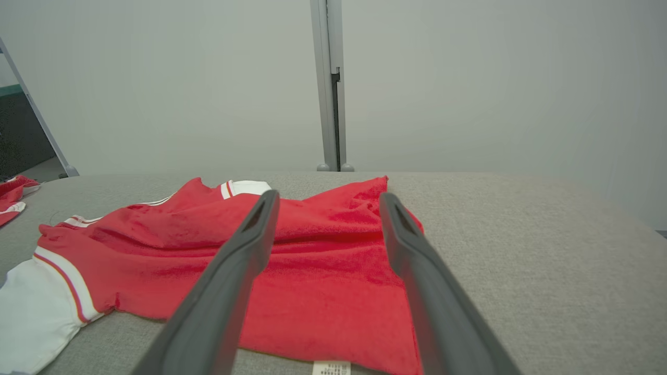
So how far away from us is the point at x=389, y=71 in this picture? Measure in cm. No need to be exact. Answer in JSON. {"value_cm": 59}
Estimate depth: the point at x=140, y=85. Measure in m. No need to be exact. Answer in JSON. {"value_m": 0.70}
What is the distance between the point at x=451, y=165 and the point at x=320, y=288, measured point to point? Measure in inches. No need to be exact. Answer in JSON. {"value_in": 23}
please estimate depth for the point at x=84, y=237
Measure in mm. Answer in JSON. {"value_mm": 275}
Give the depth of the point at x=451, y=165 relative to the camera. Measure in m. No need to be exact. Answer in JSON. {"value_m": 0.68}
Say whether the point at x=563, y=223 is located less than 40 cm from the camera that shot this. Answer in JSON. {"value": true}
